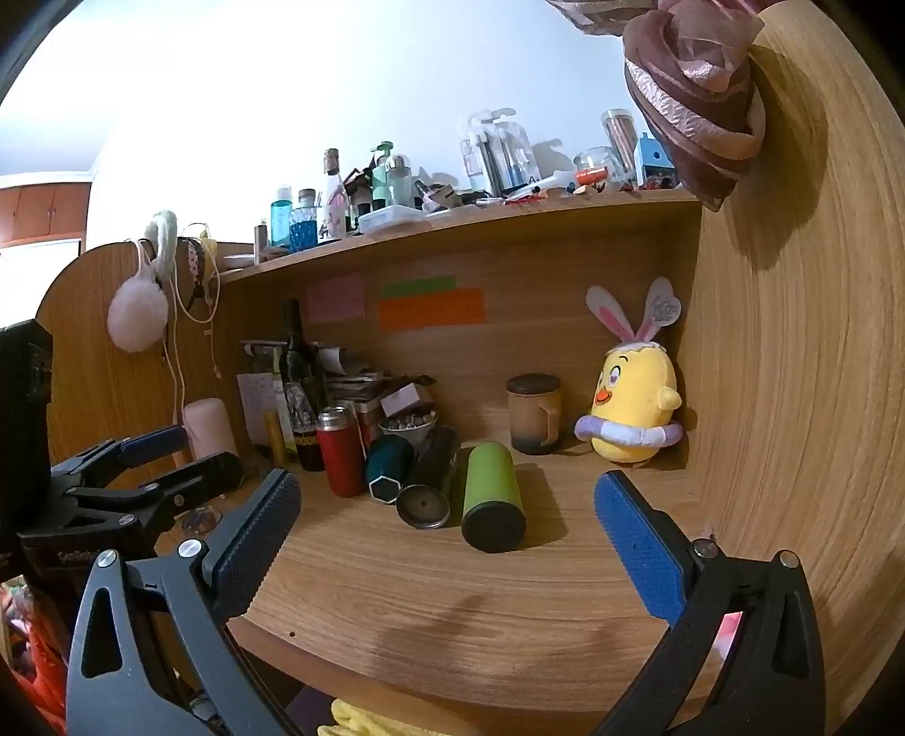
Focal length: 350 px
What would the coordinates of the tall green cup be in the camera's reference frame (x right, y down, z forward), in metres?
(0.046, 0.133, 0.324)
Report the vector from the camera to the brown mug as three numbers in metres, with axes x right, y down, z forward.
(0.139, 0.031, 0.522)
